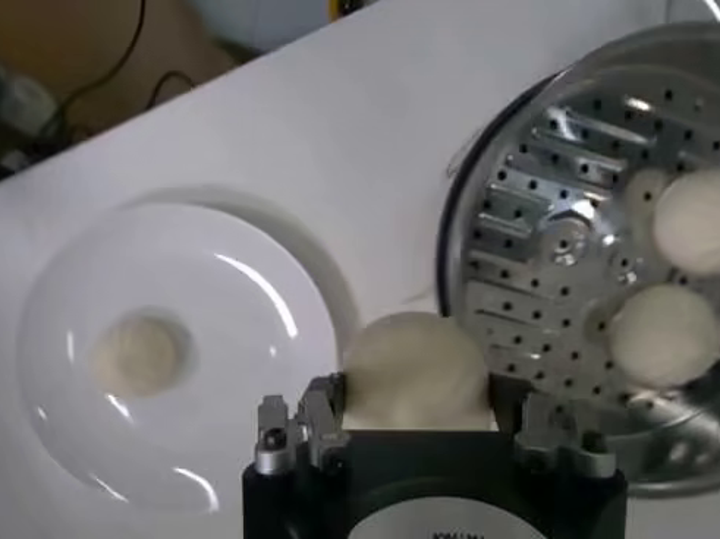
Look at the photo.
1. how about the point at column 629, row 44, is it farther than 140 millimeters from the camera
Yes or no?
yes
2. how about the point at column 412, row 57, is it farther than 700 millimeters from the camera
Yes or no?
no
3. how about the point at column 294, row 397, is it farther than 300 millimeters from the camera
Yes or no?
yes
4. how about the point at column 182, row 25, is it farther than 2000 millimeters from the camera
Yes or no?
no
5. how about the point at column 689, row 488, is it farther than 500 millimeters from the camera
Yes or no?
no
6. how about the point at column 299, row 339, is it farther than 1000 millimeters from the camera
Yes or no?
no
